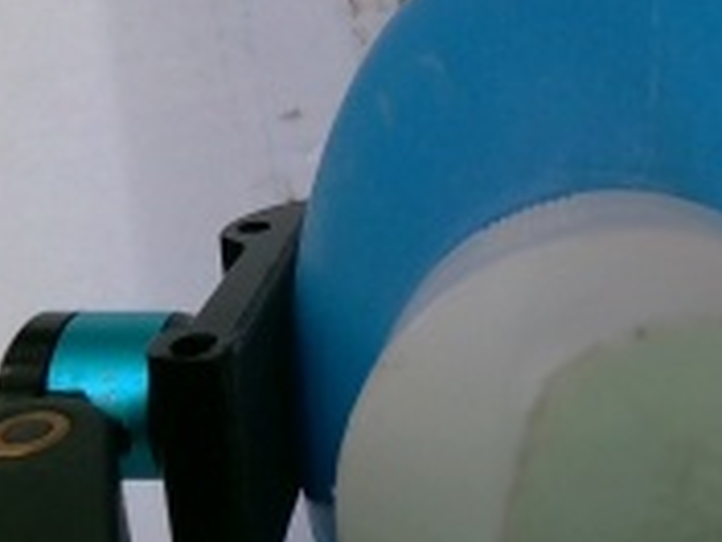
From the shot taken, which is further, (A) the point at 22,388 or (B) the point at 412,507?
(A) the point at 22,388

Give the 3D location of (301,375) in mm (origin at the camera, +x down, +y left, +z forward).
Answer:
(11, 6, 95)

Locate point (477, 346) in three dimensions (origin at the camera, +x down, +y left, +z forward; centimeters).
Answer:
(0.5, -0.8, 6.1)

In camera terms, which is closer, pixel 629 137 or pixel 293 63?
pixel 629 137

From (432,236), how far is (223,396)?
0.023 m

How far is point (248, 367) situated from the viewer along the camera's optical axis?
0.084m

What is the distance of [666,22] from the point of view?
0.083 meters

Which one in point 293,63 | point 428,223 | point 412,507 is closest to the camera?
point 412,507

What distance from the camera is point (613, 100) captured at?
3.15 inches

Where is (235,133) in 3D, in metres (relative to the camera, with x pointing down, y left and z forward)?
(-0.051, 0.045, 0.336)

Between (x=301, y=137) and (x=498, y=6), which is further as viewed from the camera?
(x=301, y=137)

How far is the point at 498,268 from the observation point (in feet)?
0.207

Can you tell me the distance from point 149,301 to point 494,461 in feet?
1.026

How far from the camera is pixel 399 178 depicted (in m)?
0.086

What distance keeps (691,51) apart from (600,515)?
47 mm

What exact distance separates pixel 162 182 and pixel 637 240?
300mm

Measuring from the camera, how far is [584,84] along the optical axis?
0.081 meters

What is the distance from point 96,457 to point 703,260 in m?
0.048

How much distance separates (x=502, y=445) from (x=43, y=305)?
1.096 ft

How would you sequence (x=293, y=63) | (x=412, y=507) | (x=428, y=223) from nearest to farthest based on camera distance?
(x=412, y=507), (x=428, y=223), (x=293, y=63)

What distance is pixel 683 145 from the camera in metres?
0.078

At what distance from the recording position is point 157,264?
1.160 feet

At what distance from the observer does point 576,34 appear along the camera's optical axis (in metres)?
0.083
